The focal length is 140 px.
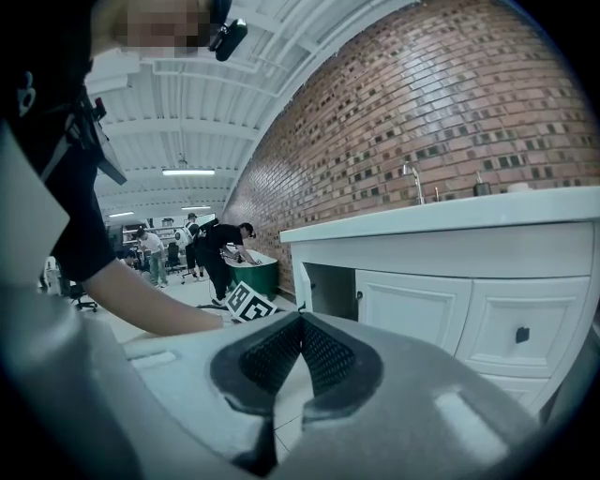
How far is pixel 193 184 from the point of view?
3.718 metres

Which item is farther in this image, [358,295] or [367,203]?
[367,203]

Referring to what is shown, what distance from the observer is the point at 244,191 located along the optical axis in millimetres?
2909

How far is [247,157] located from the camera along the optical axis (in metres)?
2.654

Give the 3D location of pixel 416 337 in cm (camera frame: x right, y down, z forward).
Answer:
(28.2, 23.5, 24.6)

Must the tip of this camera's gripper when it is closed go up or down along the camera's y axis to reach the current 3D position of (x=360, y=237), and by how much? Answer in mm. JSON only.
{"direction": "up", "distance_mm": 60}

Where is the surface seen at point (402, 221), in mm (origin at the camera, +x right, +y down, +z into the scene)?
(202, -37, 245)

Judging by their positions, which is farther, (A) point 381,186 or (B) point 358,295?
(A) point 381,186

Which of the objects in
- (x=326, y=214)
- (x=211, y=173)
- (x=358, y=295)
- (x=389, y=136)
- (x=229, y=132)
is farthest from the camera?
(x=211, y=173)

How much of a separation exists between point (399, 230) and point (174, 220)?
20.873ft

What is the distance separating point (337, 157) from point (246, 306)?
3.533 feet

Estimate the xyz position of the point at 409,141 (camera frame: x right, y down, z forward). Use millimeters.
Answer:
(575, -527, 550)

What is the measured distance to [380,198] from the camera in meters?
0.740

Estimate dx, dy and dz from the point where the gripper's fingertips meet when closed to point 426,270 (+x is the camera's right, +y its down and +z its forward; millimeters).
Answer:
(274, 11, 135)

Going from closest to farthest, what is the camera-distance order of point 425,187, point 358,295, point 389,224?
point 389,224 → point 358,295 → point 425,187

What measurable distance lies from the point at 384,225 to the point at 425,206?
0.090 metres

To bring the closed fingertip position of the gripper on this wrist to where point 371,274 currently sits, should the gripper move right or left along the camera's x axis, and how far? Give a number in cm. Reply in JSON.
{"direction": "right", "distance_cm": 19.9}

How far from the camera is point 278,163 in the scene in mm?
1628

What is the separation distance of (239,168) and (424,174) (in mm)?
3756

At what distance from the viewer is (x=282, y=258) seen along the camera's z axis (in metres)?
1.750

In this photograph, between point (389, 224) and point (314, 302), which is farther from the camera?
point (314, 302)

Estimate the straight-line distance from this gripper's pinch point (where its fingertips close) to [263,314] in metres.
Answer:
0.197

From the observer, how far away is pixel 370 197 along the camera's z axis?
2.579ft

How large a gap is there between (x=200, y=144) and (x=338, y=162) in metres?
3.080

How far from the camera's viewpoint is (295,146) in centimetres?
132.9

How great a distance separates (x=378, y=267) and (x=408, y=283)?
84 mm

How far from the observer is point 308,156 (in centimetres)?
118.8
